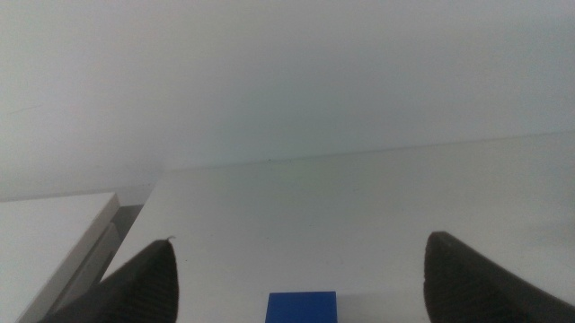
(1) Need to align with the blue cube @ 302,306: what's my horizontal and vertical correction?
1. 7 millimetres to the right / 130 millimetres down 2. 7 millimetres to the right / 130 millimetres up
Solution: 1
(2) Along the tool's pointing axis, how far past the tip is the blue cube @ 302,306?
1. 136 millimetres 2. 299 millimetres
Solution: 1
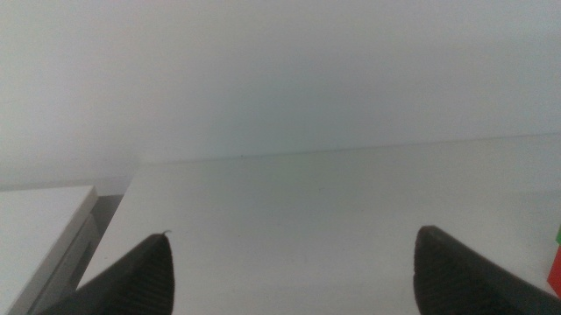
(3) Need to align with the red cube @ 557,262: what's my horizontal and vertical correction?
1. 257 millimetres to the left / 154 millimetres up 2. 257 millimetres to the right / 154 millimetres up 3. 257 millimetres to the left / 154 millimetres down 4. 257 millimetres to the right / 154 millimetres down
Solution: 4
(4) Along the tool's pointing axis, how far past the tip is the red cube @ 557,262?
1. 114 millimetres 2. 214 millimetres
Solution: 2
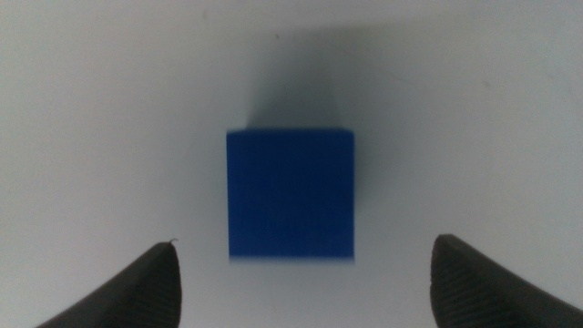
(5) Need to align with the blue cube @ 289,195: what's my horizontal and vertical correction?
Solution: 5 millimetres to the left / 2 millimetres up
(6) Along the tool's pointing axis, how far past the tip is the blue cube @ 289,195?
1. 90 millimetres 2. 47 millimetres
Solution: 2
